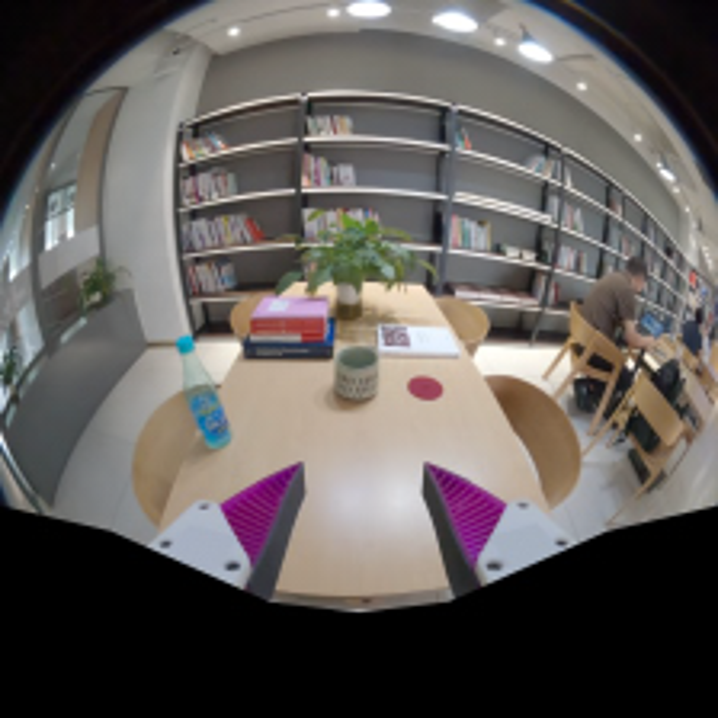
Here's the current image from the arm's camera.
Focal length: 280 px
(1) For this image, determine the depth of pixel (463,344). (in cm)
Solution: around 92.5 centimetres
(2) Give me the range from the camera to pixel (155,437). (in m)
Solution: around 0.540 metres
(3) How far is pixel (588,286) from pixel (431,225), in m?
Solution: around 2.058 metres
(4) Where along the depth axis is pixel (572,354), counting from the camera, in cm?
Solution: around 146.7 centimetres
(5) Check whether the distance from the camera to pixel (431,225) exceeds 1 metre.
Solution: yes
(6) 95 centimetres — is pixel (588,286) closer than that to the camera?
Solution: no
